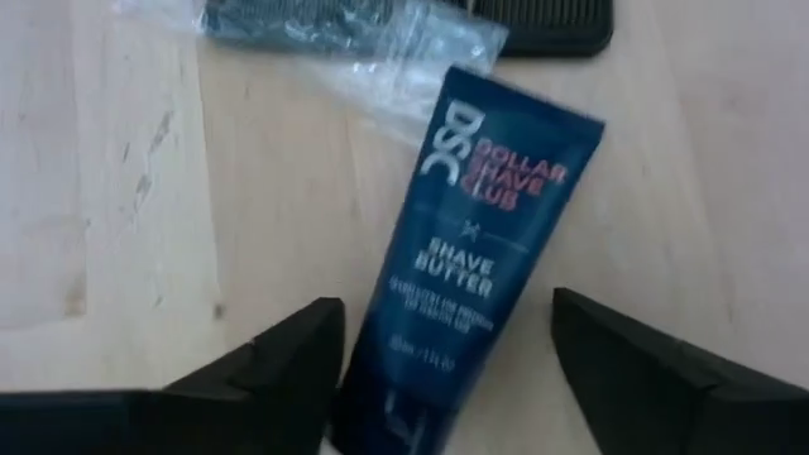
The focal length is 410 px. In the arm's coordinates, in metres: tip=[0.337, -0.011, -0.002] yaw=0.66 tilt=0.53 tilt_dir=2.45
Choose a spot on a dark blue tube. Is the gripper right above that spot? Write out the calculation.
Dark blue tube: at (468, 267)
Where the gripper would land: (445, 303)
Offset right in the picture ≈ 0.006 m
Offset up in the picture ≈ 0.008 m
Picture right, in the arm's axes = (cos(yaw), sin(yaw)) = (cos(0.66), sin(0.66)) = (0.790, 0.613)
Picture up, in the arm's axes = (-sin(yaw), cos(yaw)) = (-0.613, 0.790)
Move = offset right · picture right + offset up · picture up = 0.006 · (0.790, 0.613) + 0.008 · (-0.613, 0.790) = (0.000, 0.010) m
New position = tip + move = (0.337, -0.011) + (0.000, 0.010) = (0.337, -0.001) m
Length of the move = √(0.000² + 0.010²) = 0.010 m
Lined up (within 0.02 m)? 0.010 < 0.02, so yes
